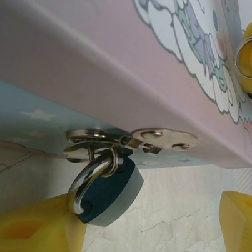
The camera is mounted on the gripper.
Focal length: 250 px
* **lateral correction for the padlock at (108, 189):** Left.
